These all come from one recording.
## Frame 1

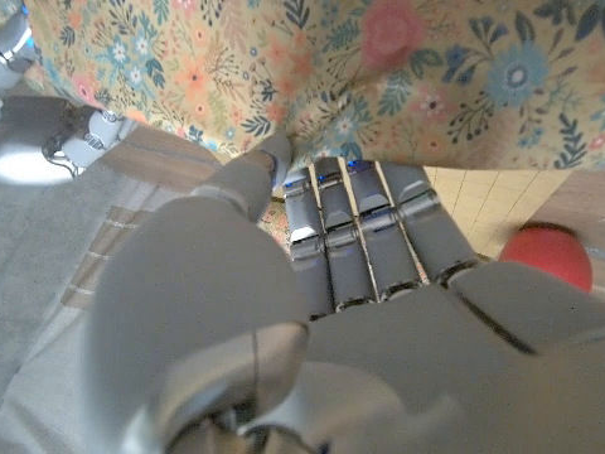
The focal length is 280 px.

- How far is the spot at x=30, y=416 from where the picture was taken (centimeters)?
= 74.4
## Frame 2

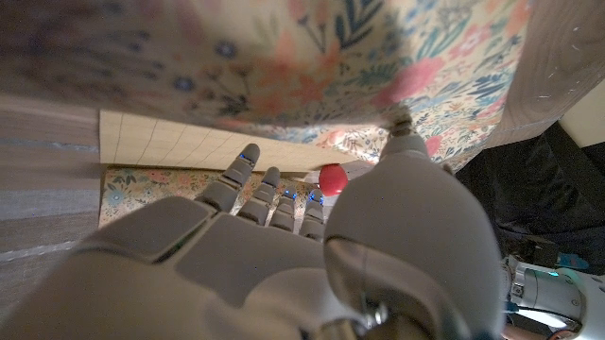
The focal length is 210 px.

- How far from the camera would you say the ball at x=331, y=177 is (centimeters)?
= 51.1
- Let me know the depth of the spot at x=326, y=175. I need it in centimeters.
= 51.6
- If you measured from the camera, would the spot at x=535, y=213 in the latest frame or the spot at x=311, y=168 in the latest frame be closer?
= spot at x=311, y=168 in the latest frame
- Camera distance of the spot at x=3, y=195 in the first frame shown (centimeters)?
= 68.2
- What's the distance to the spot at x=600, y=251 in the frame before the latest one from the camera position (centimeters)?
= 25.4
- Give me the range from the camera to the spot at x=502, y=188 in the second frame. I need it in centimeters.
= 102.3
